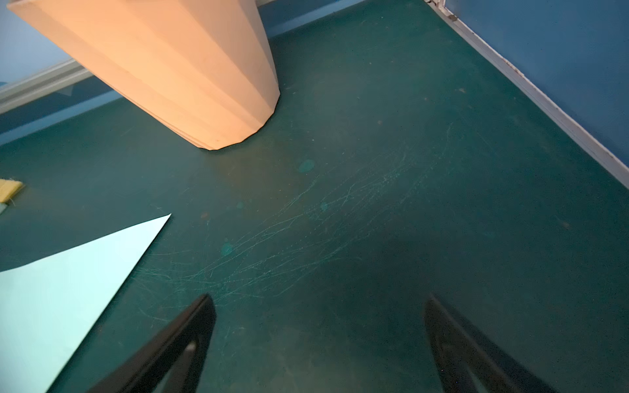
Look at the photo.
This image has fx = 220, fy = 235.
Query: Estimate how far the paper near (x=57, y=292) sits to the left or right of the gripper tips.
(A) left 307 mm
(B) right 307 mm
Result: (A) left 307 mm
